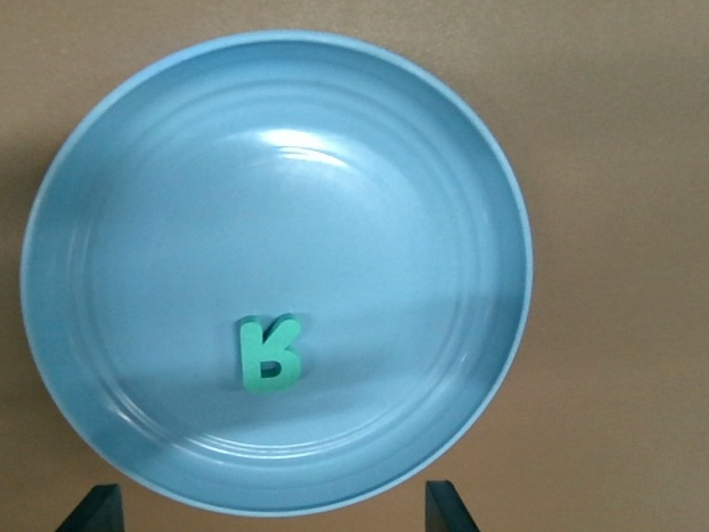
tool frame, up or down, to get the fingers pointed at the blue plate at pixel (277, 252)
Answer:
Up.
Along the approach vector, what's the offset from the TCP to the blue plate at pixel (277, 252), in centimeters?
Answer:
About 5.6 centimeters.
